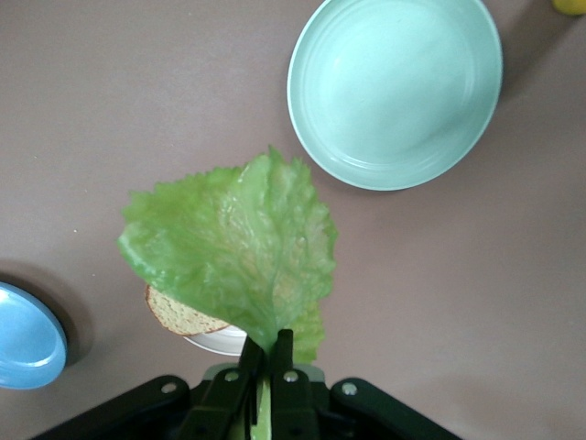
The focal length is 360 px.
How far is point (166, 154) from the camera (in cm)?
40.3
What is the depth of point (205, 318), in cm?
45.7
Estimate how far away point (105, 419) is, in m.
0.095
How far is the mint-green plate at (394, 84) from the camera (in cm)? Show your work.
True size ≈ 19.7 cm
Opposite edges: (287, 95), (497, 95)
Size in the image = 497 - 287 = 210 px
Distance = focal length · true size / size in the image = 360 · 19.7 / 210 = 33.8 cm
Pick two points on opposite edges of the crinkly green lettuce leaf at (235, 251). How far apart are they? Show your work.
True size ≈ 7.5 cm
Opposite edges: (202, 312), (286, 162)
Size in the image = √((286 - 202)² + (312 - 162)²) = 172 px
